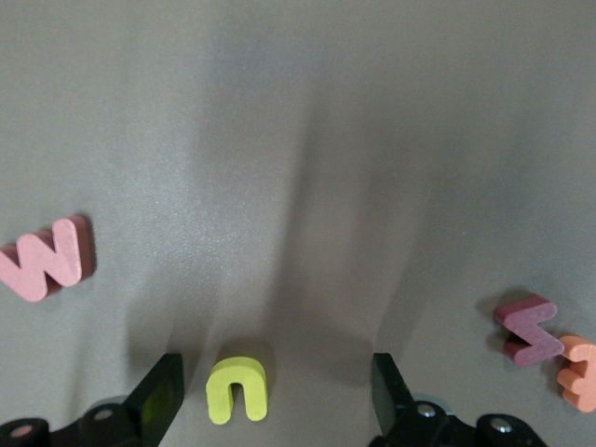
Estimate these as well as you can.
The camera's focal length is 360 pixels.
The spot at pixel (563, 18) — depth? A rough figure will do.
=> ~5 inches
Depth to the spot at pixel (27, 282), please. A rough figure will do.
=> ~5 inches
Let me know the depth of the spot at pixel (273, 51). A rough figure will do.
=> ~5 inches
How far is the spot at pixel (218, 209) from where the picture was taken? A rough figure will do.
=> ~5 inches
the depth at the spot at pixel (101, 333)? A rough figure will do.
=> ~6 inches
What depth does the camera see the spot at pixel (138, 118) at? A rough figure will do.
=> ~5 inches
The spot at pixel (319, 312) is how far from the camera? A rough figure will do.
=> ~6 inches
